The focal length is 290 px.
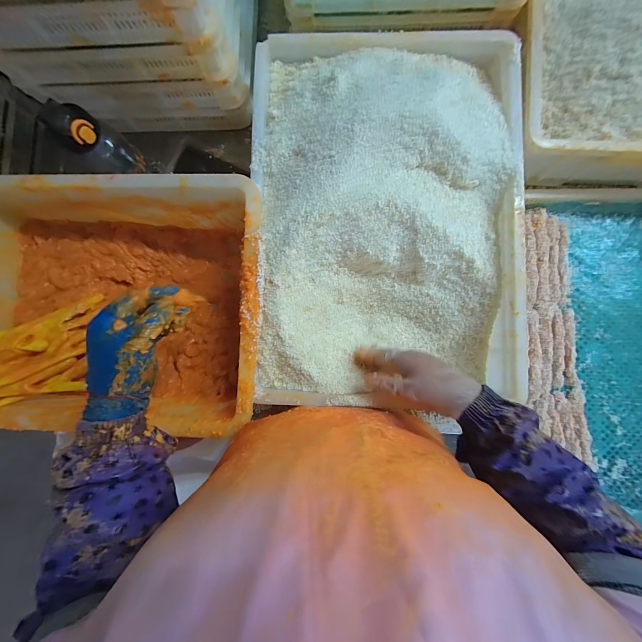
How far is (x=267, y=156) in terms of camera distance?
468 millimetres

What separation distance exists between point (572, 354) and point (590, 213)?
11.44 inches

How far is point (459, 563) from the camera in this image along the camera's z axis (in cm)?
18.6

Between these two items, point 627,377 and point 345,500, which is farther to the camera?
point 627,377

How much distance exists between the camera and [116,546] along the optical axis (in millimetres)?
286

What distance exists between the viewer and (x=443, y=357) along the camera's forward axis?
0.520 metres

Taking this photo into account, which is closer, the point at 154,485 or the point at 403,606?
the point at 403,606

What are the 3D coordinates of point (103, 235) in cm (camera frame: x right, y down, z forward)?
(-43.5, -17.1, 57.2)

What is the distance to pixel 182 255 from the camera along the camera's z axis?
1.931 feet

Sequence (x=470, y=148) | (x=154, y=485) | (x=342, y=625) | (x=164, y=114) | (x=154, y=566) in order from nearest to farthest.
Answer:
(x=342, y=625) → (x=154, y=566) → (x=154, y=485) → (x=470, y=148) → (x=164, y=114)

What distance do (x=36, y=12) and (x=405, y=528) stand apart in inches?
31.27

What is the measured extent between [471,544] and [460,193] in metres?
0.466

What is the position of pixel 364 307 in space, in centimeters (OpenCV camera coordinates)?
(7.8, -2.4, 51.6)

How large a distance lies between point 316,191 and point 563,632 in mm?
479

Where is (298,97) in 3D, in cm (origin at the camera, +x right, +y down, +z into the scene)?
(-3.8, -37.8, 48.4)

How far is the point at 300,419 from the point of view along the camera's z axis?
13.61 inches

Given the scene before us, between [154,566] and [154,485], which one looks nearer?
[154,566]

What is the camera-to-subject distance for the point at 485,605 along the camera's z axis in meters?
0.168

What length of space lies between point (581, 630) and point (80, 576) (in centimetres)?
40.2

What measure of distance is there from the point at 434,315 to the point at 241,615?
0.454m

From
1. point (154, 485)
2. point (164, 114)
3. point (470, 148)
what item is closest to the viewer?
point (154, 485)

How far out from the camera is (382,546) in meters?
0.187

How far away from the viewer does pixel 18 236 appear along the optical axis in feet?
1.917
